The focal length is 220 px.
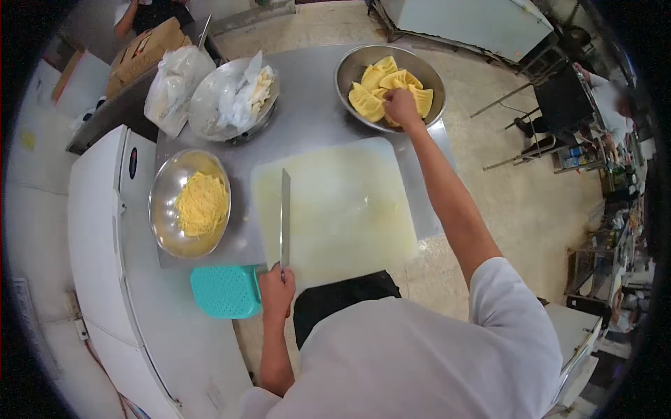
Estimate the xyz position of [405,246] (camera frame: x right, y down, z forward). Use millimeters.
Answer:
(185, 99, 541)

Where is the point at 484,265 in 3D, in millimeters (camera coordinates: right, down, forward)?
(197, 75, 227)

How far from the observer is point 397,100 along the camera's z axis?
409 mm

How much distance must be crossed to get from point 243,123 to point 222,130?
82 mm

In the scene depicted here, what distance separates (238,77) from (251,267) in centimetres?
72.4

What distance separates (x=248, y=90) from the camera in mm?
529

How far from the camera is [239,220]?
1.847ft

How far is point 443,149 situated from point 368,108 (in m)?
0.299

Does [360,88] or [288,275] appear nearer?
[288,275]

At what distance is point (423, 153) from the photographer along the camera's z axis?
0.378 meters

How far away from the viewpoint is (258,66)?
51.0 centimetres

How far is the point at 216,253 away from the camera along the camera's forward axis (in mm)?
581

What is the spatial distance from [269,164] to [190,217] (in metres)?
0.284

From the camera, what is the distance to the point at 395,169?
53.6cm

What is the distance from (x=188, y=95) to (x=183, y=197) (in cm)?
32.5

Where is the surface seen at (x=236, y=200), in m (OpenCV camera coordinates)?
(-0.276, -0.024, 0.558)

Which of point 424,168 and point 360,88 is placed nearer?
point 424,168

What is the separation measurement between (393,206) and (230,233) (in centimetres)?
46.2

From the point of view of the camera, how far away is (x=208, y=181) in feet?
1.726

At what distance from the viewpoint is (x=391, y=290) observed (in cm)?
62.6
